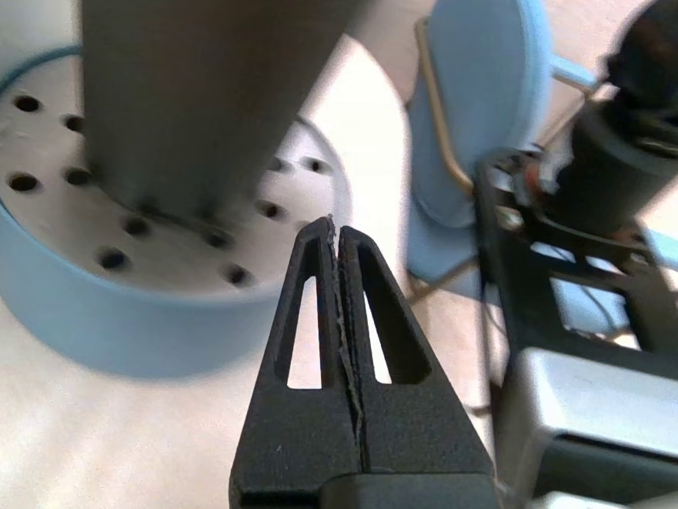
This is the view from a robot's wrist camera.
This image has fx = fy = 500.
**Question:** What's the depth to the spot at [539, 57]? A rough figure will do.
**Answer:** approximately 0.64 metres

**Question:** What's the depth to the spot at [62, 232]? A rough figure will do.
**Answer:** approximately 0.14 metres

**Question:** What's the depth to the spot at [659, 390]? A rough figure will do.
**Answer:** approximately 0.34 metres

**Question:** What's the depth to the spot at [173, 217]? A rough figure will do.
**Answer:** approximately 0.15 metres

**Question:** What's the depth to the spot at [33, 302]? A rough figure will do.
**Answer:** approximately 0.15 metres

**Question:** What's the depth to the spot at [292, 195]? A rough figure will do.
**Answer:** approximately 0.18 metres

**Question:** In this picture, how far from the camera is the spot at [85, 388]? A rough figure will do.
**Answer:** approximately 0.16 metres

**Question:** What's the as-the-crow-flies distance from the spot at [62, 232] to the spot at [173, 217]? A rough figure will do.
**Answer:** approximately 0.03 metres

